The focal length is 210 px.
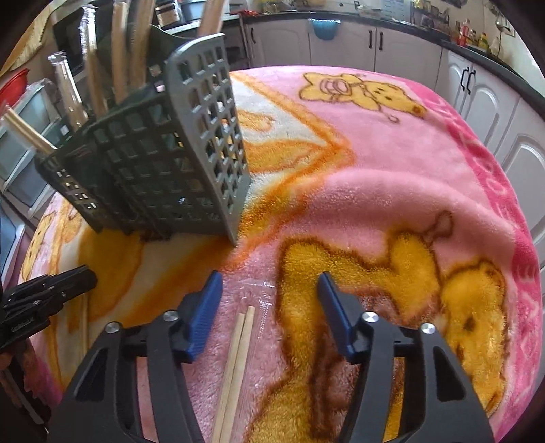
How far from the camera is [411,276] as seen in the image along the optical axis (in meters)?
0.111

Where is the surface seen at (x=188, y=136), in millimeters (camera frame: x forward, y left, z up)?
(73, 33, 35)

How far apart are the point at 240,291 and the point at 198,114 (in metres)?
0.100

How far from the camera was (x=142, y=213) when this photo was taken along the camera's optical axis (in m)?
0.132

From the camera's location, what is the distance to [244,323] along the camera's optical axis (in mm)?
112

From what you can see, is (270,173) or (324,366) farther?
(270,173)

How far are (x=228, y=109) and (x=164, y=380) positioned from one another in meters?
0.137

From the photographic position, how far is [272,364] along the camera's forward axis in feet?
0.318

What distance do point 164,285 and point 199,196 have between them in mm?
72

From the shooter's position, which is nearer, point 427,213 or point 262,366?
point 262,366

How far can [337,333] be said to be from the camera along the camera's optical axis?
0.077 m

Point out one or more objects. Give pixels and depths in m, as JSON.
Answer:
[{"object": "gray utensil basket", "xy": [204, 136], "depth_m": 0.088}]

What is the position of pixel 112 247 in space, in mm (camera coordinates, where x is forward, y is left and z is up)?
(156, 149, -22)

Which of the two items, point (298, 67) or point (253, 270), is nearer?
point (253, 270)

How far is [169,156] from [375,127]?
222 mm

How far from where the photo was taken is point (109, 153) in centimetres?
8.2

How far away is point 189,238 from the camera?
0.149 m

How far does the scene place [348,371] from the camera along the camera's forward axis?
0.088 metres
